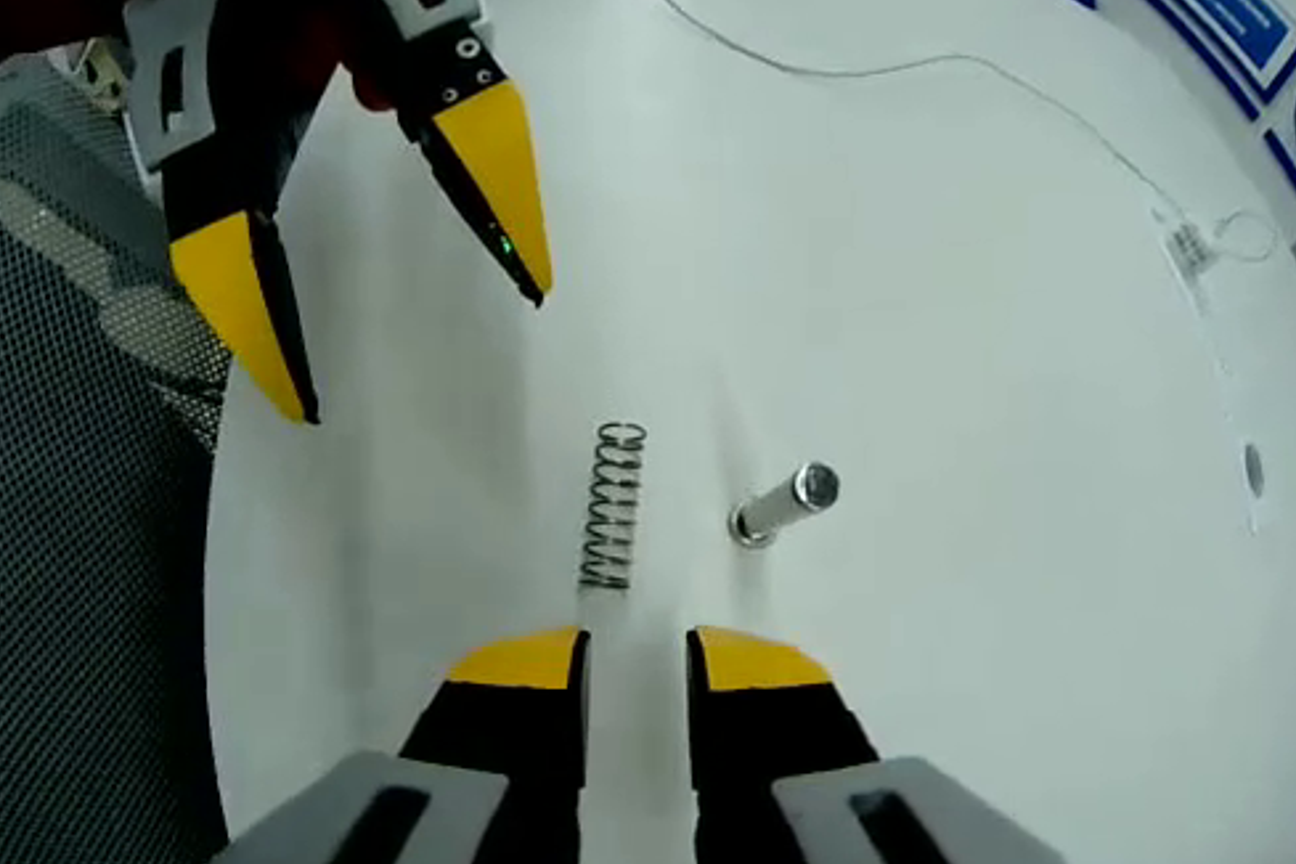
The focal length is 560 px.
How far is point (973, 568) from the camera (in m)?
0.172
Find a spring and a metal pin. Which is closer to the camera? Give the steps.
Spring: pixel (616, 475), depth ≈ 17.9 cm
Metal pin: pixel (809, 488), depth ≈ 12.2 cm
Comparison: 12.2 < 17.9
Closer: metal pin
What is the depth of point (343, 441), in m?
0.176
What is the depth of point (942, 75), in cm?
31.1
